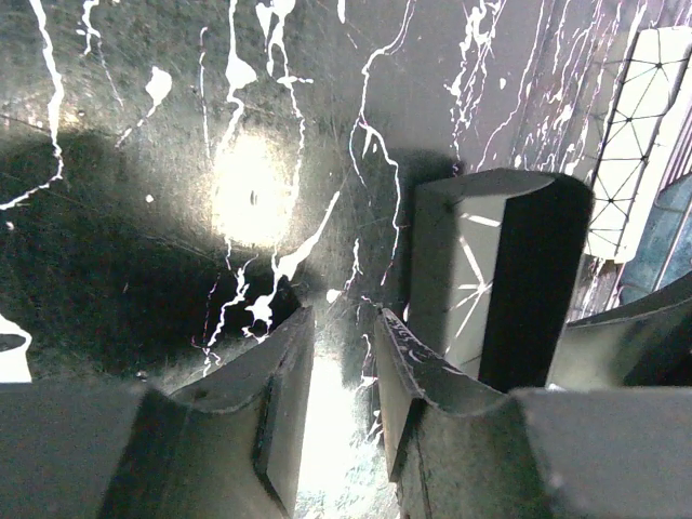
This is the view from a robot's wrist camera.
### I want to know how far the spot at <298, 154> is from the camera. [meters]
0.128 meters

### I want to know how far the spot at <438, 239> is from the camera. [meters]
0.164 meters

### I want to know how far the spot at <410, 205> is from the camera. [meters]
0.173 meters

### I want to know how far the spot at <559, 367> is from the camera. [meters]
0.224 meters

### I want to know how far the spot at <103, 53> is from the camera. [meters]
0.086 meters

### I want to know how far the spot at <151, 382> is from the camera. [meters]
0.118 meters

